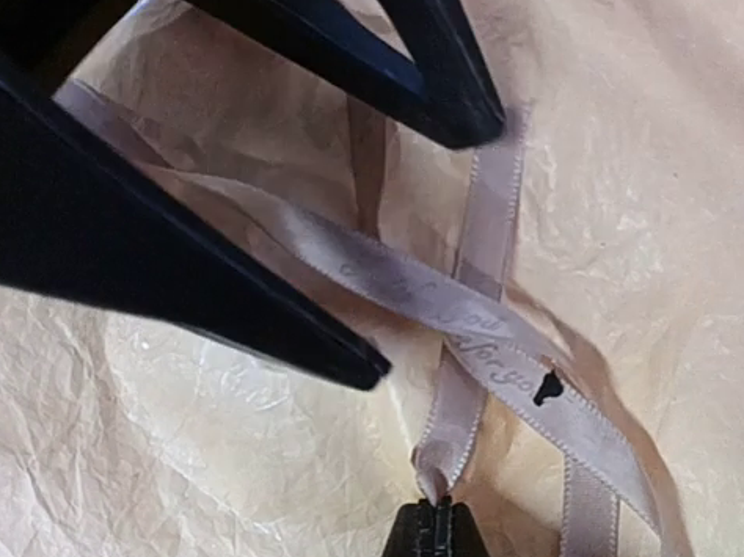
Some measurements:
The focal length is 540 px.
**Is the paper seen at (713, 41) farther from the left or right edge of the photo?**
left

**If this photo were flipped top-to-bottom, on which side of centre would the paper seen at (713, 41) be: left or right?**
right

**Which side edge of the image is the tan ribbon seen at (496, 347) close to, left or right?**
right

